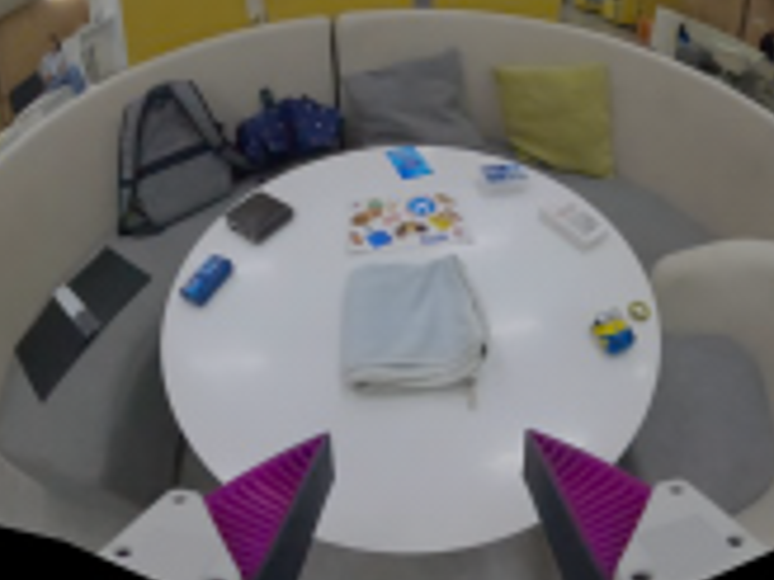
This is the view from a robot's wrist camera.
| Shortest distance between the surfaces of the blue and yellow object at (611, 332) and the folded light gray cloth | 16.9 cm |
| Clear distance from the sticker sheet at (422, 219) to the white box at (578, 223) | 14.5 cm |
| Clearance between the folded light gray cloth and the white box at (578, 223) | 23.1 cm |
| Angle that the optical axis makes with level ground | 48° |
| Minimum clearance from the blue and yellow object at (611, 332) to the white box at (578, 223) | 16.1 cm |
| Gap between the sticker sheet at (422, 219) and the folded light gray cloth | 6.9 cm |
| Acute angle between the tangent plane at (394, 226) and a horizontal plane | 1° |
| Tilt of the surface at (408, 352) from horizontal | 2° |
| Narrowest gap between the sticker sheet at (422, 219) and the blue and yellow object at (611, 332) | 26.6 cm |
